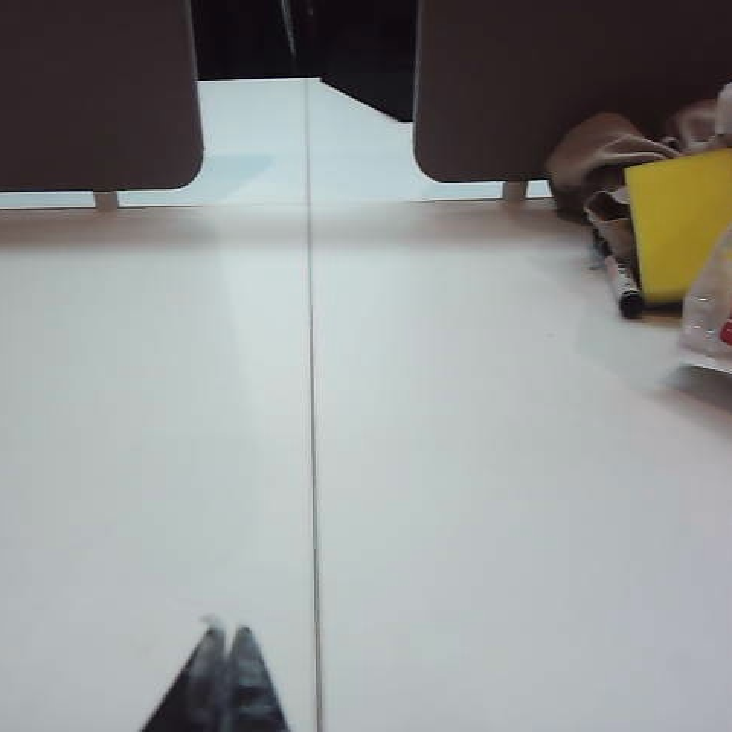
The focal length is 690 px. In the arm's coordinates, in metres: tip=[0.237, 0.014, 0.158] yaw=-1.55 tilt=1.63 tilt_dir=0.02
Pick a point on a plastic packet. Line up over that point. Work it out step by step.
Plastic packet: at (731, 304)
Spot straight below the gripper: below the picture
Offset right in the picture ~ 0.231 m
Offset up in the picture ~ 0.277 m
Picture right, in the arm's axes = (cos(yaw), sin(yaw)) = (cos(-1.55), sin(-1.55)) = (0.021, -1.000)
Picture up, in the arm's axes = (-sin(yaw), cos(yaw)) = (1.000, 0.021)
Move = offset right * picture right + offset up * picture up = 0.231 * (0.021, -1.000) + 0.277 * (1.000, 0.021) = (0.282, -0.225) m
Target = tip + move = (0.237, 0.014) + (0.282, -0.225) = (0.519, -0.211) m
Length of the move = sqrt(0.282**2 + (-0.225)**2) = 0.361 m
Lined up to begin with (within 0.02 m)? 0.361 >= 0.02, so no
